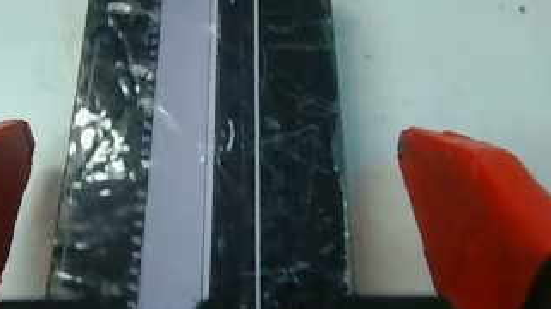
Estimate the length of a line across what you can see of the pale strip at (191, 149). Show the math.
Real size ≈ 1.3 cm
Edges: (151, 146), (214, 151)
Apparent size = √((214 − 151)² + (151 − 146)²) = 63 px
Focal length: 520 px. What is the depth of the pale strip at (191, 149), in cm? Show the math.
Distance = focal length × real size / apparent size = 520 × 1.3 / 63 = 10.7 cm
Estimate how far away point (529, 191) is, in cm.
8.4
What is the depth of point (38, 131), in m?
0.134
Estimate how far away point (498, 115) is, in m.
0.131
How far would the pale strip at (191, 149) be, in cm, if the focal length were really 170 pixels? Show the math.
Distance = focal length × real size / apparent size = 170 × 1.3 / 63 = 3.5 cm
